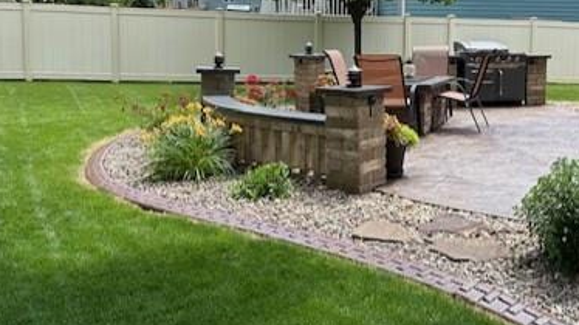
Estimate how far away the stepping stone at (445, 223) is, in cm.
431.2
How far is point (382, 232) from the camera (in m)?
4.182
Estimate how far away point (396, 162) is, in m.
5.531
